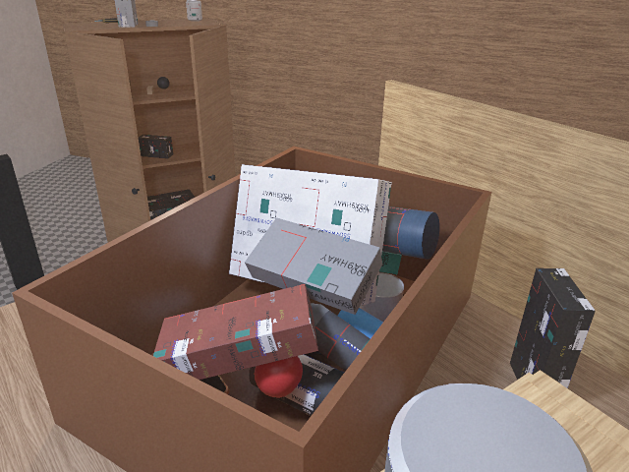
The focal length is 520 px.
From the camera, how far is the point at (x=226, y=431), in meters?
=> 0.477 m.
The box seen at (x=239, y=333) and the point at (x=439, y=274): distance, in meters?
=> 0.278 m.
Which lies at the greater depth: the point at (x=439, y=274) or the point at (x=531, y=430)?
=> The point at (x=439, y=274).
